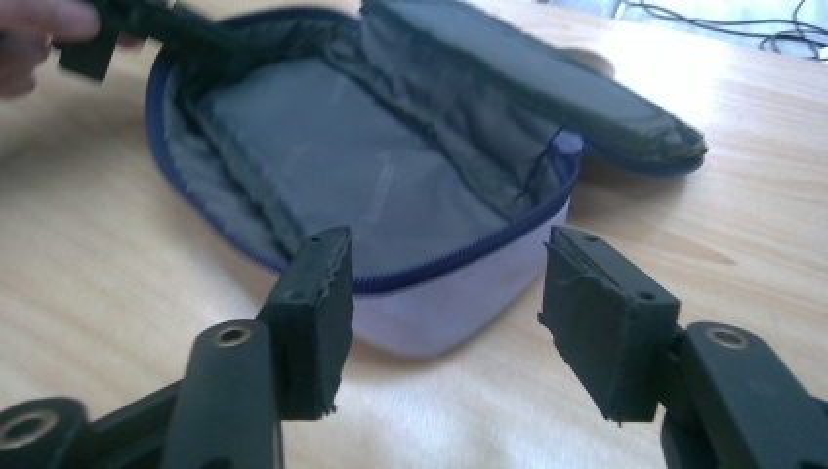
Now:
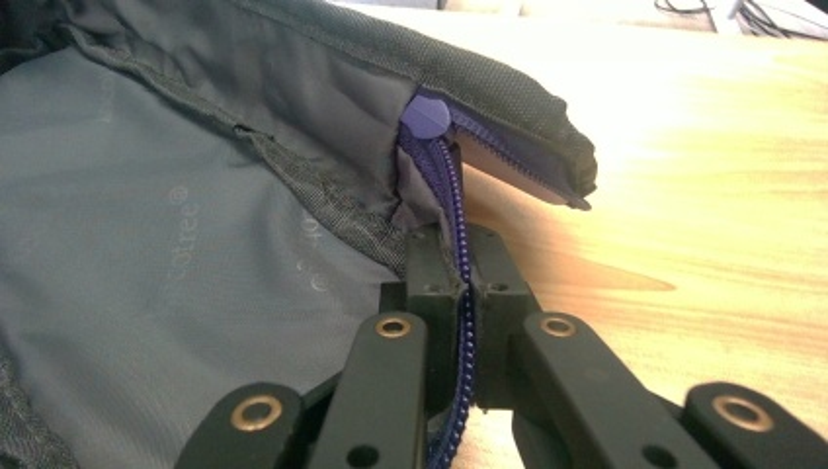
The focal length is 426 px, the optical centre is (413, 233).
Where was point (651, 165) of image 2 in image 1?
[729, 163]
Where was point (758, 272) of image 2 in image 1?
[817, 266]
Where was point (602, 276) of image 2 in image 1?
[668, 242]
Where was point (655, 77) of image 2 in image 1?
[747, 91]
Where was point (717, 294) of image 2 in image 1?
[773, 275]
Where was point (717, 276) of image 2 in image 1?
[776, 262]
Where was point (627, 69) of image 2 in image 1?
[721, 81]
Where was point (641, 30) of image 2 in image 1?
[741, 49]
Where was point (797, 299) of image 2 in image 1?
out of view
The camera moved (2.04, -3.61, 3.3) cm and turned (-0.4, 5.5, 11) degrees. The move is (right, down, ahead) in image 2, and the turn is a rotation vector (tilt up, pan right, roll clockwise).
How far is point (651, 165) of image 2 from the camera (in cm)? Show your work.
In image 1: (729, 163)
Lens distortion: small
Corrected for the turn = (729, 163) rotated by (0.4, -5.5, -11) degrees = (653, 113)
Parallax in y = 113 - 165 = -52 px
Pixels from centre = 113 - 233 = -120 px
Depth = (focal length · move down - pixels from centre · move ahead) / parallax = (426 · (-3.61) - (-120) · 3.3) / (-52) = (-1537.86 - (-396)) / (-52) = -1141.86 / (-52) = 22.0 cm
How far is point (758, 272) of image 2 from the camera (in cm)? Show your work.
In image 1: (817, 266)
Lens distortion: small
Corrected for the turn = (817, 266) rotated by (0.4, -5.5, -11) degrees = (745, 193)
Parallax in y = 193 - 272 = -79 px
Pixels from centre = 193 - 233 = -40 px
Depth = (focal length · move down - pixels from centre · move ahead) / parallax = (426 · (-3.61) - (-40) · 3.3) / (-79) = (-1537.86 - (-132)) / (-79) = -1405.86 / (-79) = 17.8 cm
